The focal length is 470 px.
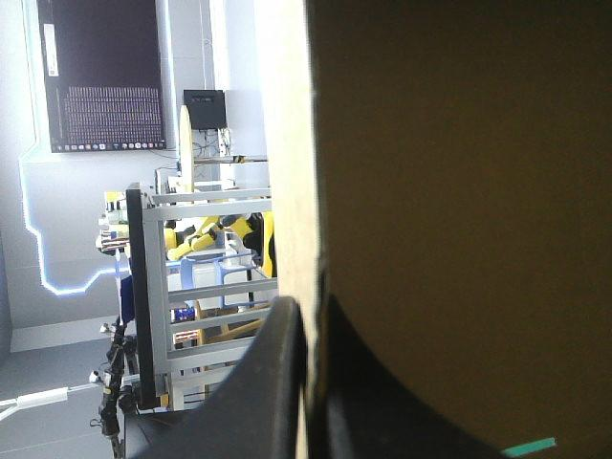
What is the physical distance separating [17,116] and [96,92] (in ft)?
3.28

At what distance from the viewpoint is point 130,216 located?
175.2cm

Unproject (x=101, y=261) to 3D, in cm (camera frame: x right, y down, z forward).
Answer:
(-278.9, 77.7, 662.8)

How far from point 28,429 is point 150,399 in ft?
12.21

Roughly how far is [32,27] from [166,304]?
5.83 metres

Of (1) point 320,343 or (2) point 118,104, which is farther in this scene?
(2) point 118,104

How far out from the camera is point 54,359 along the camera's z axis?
19.862 ft

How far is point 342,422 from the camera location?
0.07 m

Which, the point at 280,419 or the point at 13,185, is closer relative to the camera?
the point at 280,419

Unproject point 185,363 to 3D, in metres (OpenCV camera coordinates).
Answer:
(-0.453, 0.617, 1.853)

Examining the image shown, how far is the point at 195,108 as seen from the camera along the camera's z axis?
6685 mm

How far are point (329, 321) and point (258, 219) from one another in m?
3.77

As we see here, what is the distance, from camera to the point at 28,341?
20.701 ft

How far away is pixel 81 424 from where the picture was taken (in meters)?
4.65

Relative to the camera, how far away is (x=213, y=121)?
6.79 m

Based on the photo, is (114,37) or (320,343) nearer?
(320,343)

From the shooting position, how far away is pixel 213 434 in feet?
0.21
